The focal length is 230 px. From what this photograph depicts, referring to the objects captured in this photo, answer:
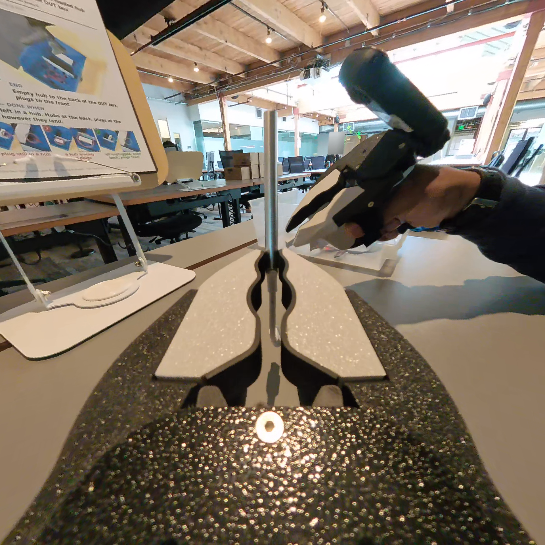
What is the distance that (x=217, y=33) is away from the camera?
14.824 feet

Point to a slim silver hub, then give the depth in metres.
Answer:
(270, 182), 0.123 metres

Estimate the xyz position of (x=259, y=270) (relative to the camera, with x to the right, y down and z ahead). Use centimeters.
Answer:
(-0.6, -0.1, 11.7)

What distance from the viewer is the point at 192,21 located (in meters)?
3.65

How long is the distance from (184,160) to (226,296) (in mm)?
2030

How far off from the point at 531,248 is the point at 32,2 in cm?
66.7

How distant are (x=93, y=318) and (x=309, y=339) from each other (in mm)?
332

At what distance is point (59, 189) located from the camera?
301mm

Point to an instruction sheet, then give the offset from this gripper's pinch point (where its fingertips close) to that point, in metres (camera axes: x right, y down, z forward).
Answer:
(67, 88), offset (-0.281, -0.242, 0.172)

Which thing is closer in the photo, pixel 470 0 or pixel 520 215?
pixel 520 215

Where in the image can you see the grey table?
(457,368)

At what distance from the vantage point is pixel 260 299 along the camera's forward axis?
0.11 metres

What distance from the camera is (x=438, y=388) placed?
60 millimetres

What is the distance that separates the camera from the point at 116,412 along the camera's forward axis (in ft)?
0.18

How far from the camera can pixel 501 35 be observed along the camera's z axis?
4.08m

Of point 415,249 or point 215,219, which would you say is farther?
point 215,219

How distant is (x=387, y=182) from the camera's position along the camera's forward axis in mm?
212

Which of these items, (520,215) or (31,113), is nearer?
(520,215)

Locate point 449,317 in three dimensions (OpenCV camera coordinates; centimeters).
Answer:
(21.3, 5.4, 27.5)

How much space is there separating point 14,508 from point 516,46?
23.615 ft

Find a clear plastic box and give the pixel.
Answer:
[380, 259]
